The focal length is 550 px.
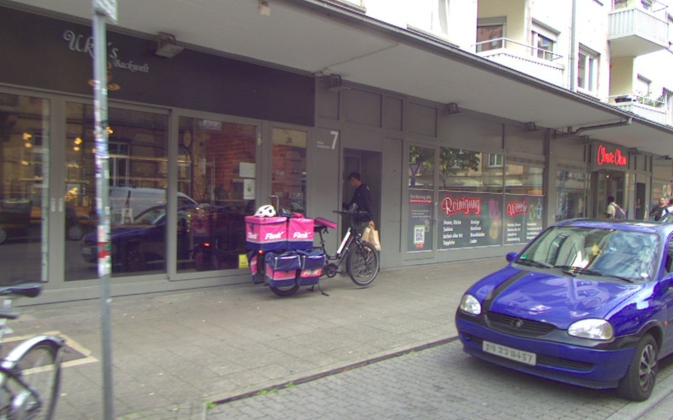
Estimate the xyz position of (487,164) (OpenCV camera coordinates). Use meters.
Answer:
(4.53, -1.32, 17.20)

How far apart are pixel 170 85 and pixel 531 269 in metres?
4.99

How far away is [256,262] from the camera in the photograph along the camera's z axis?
785cm

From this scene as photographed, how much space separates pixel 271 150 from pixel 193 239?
279cm

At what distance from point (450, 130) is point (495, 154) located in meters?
2.38

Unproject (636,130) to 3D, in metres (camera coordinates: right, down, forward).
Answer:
(8.92, -2.29, 17.33)

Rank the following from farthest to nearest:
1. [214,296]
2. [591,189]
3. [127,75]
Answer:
[591,189]
[214,296]
[127,75]

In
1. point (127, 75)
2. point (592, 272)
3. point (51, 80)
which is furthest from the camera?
point (127, 75)

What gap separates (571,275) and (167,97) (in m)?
5.26

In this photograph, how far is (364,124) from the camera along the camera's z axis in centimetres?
1019

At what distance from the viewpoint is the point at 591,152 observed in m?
17.9

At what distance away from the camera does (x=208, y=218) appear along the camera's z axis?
8.44 metres

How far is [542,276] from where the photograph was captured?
529 cm

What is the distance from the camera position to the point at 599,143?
710 inches

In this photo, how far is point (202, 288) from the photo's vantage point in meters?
7.80

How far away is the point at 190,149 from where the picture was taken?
473 inches

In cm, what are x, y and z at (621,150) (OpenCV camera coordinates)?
(952, -194, 1944)

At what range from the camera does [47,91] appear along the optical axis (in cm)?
621

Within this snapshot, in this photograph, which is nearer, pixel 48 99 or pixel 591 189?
pixel 48 99

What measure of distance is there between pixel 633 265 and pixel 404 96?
5.92 meters

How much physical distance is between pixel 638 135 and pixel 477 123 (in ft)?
26.7

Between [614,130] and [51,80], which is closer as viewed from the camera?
[51,80]

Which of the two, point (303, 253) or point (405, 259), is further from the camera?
point (405, 259)
